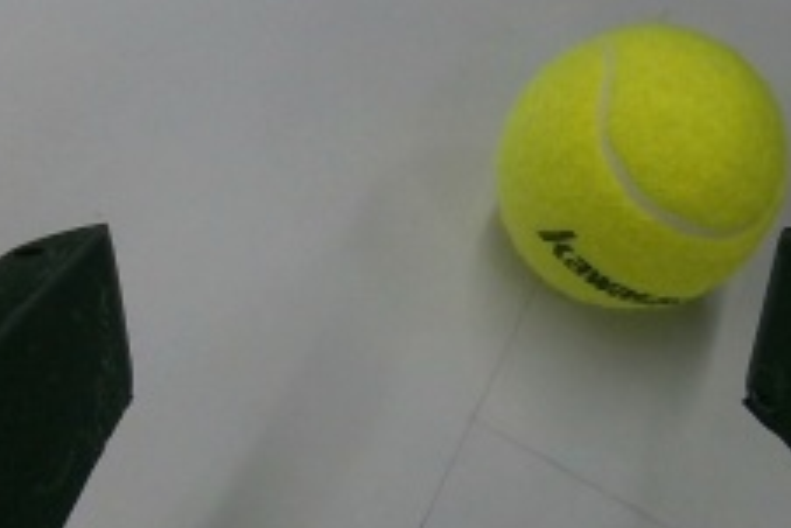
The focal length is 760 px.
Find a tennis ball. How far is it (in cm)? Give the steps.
Pixel: (642, 166)
Opposite edges: (498, 166), (785, 166)
Apparent size = 785 - 498 = 287 px
Actual size ~ 6.2 cm
Distance = focal length * actual size / apparent size = 760 * 6.2 / 287 = 16.4 cm
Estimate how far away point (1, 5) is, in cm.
21.3
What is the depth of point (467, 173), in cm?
22.0
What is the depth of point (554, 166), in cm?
16.4
